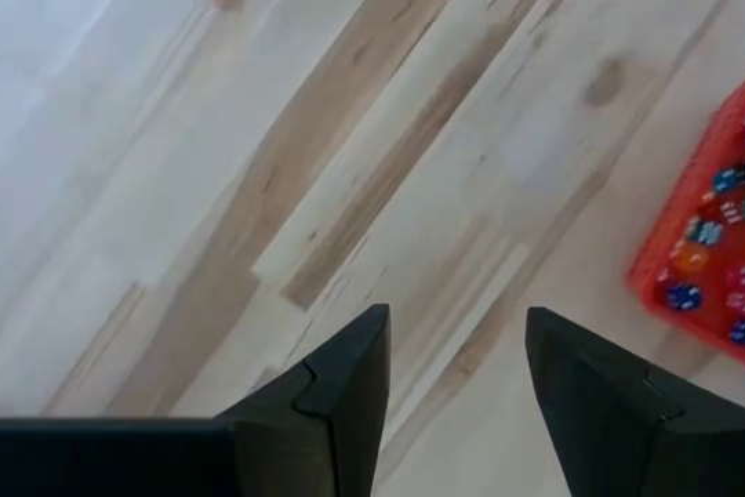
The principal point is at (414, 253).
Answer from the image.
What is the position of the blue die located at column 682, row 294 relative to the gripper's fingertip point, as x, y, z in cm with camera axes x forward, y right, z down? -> (14.5, 14.4, 0.5)
